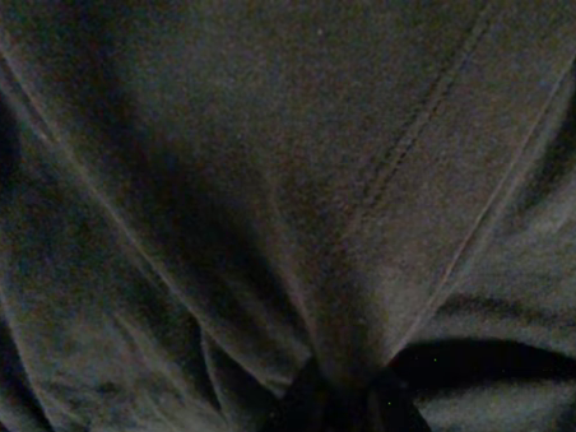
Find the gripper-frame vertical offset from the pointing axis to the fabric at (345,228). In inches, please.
up 1.1 inches
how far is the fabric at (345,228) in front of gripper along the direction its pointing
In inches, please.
0.9 inches
